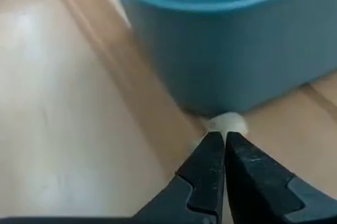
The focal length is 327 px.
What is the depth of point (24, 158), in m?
0.125
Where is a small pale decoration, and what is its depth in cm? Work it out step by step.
Position in the image: (229, 122)
Edges: (207, 130), (245, 121)
Apparent size = sqrt((245 - 207)^2 + (130 - 121)^2) = 39 px
Actual size: about 1.5 cm
Depth = focal length * actual size / apparent size = 327 * 1.5 / 39 = 12.6 cm
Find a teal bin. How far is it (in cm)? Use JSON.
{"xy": [282, 28], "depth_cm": 9.3}
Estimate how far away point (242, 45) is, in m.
0.093
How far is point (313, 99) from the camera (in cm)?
13.4
